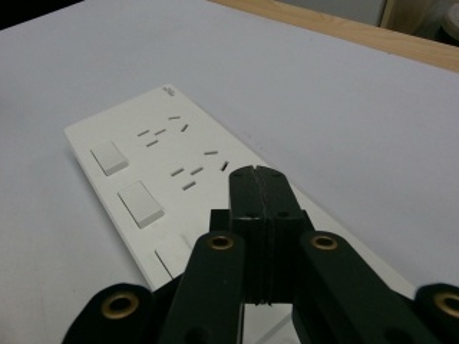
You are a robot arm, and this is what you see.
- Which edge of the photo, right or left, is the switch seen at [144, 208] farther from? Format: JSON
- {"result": "right"}
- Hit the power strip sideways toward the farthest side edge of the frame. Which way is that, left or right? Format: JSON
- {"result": "right"}
